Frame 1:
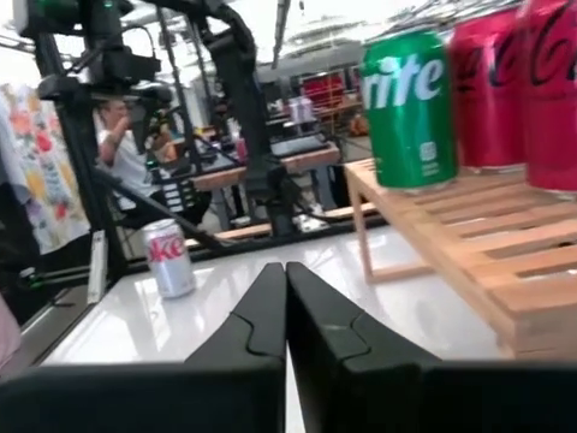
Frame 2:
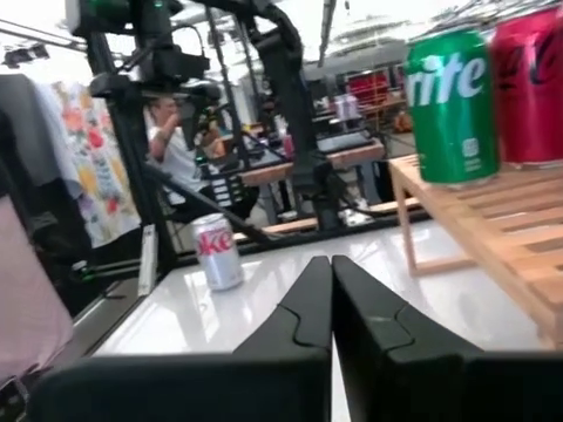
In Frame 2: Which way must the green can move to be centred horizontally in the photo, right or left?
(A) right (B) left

B

